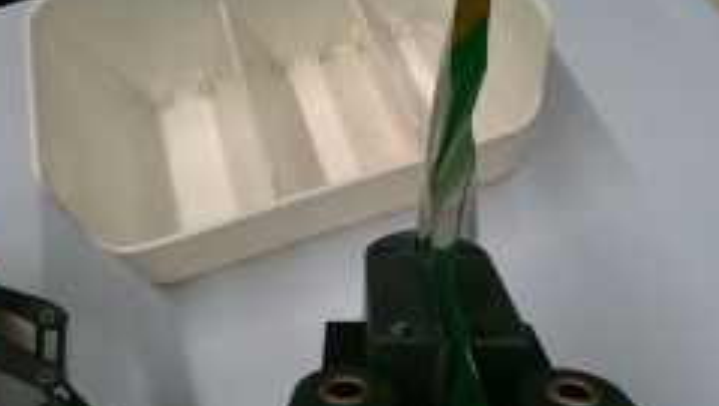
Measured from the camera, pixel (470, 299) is 0.090 meters away.
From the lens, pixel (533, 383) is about 0.071 meters away.
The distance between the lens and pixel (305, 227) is 0.323 meters.
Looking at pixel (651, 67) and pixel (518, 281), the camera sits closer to pixel (518, 281).
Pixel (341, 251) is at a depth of 0.342 meters.
